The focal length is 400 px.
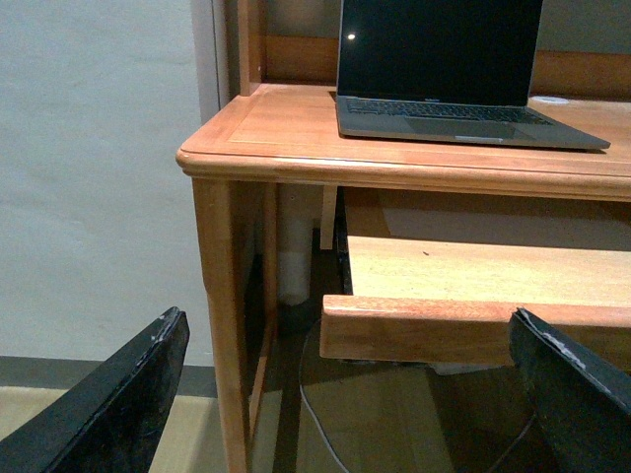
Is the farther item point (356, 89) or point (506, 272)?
point (356, 89)

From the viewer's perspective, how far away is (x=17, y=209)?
2.343 ft

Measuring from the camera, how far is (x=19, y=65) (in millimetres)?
597

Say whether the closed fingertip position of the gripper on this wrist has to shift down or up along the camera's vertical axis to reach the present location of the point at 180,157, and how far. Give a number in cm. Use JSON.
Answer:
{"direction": "up", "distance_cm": 10.2}

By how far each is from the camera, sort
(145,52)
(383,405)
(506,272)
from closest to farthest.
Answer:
(506,272) < (145,52) < (383,405)

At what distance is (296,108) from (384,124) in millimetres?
165

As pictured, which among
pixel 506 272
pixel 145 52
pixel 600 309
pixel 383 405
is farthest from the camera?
pixel 383 405

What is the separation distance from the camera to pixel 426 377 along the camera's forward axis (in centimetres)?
102.6

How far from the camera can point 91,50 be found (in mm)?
589

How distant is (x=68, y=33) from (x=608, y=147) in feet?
2.44

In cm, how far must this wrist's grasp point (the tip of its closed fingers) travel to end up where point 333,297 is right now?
19.2

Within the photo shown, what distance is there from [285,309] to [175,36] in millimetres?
699

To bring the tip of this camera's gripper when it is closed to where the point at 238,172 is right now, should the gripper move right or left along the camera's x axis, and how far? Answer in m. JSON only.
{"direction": "left", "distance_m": 0.082}

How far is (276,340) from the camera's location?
1101mm

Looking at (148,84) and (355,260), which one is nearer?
(355,260)

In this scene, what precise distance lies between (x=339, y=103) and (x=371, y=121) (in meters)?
0.10

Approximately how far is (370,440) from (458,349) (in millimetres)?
683

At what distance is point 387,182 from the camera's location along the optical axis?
0.37 metres

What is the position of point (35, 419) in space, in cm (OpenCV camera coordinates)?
(-4.6, 2.9, 6.5)

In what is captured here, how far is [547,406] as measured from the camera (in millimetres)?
86

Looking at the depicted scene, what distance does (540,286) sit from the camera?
34.7 cm

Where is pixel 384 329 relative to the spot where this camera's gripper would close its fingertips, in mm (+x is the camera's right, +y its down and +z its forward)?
(41, 42, 182)

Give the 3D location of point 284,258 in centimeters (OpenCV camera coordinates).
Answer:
(-7.6, 4.1, 97.5)

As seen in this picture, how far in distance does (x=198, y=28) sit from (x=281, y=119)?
21.7 centimetres

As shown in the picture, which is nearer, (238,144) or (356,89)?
(238,144)

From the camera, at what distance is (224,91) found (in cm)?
66.7

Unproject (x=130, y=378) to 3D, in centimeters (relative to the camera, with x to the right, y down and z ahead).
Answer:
(-3.5, 2.6, 7.4)
